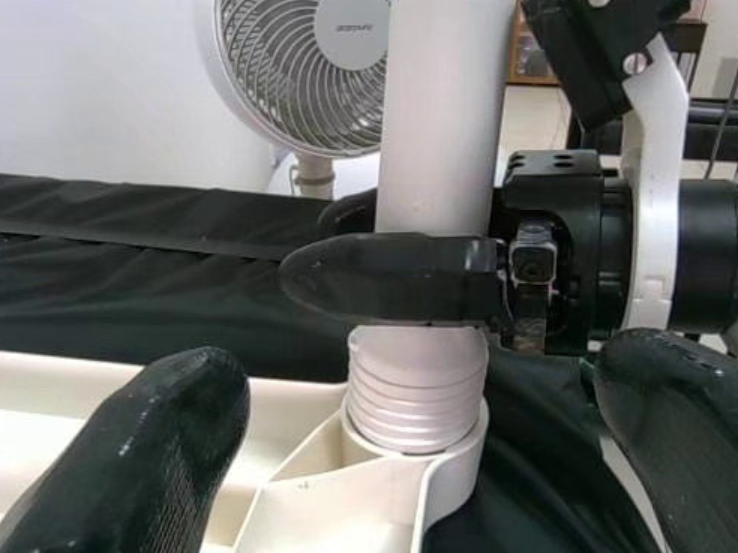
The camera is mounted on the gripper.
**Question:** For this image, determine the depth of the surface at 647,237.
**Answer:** 16.8 centimeters

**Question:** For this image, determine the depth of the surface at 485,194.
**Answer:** 19.2 centimeters

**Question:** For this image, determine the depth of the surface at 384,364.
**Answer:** 22.0 centimeters

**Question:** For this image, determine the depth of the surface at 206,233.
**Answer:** 44.7 centimeters

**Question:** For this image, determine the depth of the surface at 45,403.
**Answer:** 26.7 centimeters

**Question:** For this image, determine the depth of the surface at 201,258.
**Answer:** 40.8 centimeters

